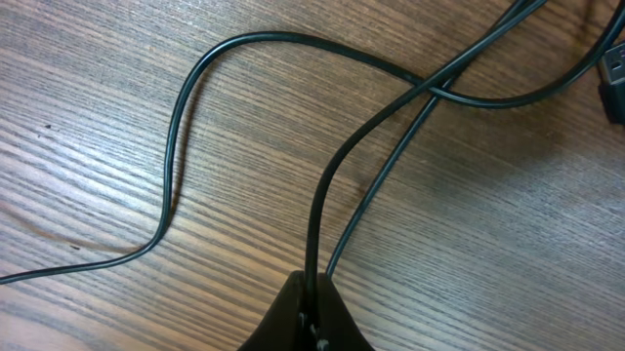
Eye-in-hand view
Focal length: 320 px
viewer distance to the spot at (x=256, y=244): 15 cm
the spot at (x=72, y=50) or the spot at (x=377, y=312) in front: The spot at (x=72, y=50)
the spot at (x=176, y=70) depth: 12 cm
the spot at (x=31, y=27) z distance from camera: 12 cm
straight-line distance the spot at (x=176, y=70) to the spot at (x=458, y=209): 13 cm
